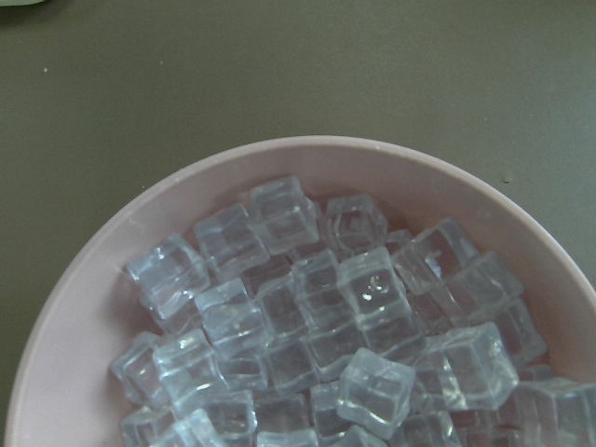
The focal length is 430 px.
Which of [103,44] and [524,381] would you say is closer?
[524,381]

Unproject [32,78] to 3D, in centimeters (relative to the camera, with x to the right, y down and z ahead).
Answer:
(-16.3, -8.8, 26.2)

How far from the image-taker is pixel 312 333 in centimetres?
17.9

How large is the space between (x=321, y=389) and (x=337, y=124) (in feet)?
0.48

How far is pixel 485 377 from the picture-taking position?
146mm

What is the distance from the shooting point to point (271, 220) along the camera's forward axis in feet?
0.55

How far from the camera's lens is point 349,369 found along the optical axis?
0.557ft

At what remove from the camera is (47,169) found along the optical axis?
0.25m

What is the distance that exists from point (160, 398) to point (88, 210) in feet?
0.41

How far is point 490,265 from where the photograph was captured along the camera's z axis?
15.5 centimetres

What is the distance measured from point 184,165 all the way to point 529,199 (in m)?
0.20

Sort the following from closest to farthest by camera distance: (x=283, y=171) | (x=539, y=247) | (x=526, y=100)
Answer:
1. (x=539, y=247)
2. (x=283, y=171)
3. (x=526, y=100)

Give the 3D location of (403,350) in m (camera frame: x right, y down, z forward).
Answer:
(0.041, 0.050, 0.169)

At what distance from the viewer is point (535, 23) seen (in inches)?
10.08

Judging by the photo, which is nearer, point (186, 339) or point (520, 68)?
point (186, 339)

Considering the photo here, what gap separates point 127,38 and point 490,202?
0.765ft

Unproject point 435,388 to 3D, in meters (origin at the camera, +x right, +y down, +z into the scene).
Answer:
(0.051, 0.062, 0.161)

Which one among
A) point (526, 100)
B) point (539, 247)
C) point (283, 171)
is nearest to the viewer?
point (539, 247)

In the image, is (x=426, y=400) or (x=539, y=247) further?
(x=426, y=400)

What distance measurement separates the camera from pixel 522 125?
0.25 meters

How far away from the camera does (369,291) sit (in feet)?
0.54

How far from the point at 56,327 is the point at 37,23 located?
0.709 feet

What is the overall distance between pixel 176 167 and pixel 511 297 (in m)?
0.19
